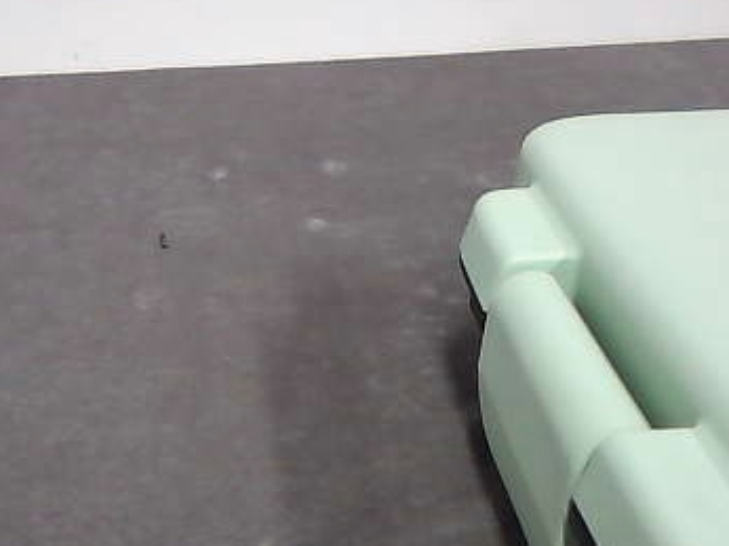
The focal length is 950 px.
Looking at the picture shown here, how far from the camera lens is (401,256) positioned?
445 mm

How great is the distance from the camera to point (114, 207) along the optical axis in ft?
1.60

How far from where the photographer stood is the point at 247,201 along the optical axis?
0.49 meters

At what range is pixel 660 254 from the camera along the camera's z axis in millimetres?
258

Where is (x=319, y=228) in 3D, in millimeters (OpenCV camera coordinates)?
(-22, -21, 468)

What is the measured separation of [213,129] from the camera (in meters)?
0.58

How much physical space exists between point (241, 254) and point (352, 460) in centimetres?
15.6

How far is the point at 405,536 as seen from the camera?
0.29 m

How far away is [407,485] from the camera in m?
0.31

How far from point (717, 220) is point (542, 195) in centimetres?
5.4

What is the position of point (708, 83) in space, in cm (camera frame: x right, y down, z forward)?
(22.1, -12.1, 65.9)

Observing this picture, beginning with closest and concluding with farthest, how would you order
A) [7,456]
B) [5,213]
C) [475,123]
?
1. [7,456]
2. [5,213]
3. [475,123]

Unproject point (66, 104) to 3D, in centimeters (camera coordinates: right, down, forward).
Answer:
(-19.6, -11.1, 62.9)

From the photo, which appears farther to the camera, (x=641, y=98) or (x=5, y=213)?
(x=641, y=98)

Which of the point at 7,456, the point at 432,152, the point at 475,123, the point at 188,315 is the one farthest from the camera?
the point at 475,123

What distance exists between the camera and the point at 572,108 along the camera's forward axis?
61.8cm

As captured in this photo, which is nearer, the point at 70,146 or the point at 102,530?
the point at 102,530

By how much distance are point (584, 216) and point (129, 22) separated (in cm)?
47.3

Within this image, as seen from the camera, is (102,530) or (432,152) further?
(432,152)

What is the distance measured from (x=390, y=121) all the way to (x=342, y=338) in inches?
9.79

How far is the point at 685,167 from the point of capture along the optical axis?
1.009 feet

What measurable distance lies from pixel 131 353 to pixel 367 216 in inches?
6.19

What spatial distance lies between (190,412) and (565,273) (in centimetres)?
14.2
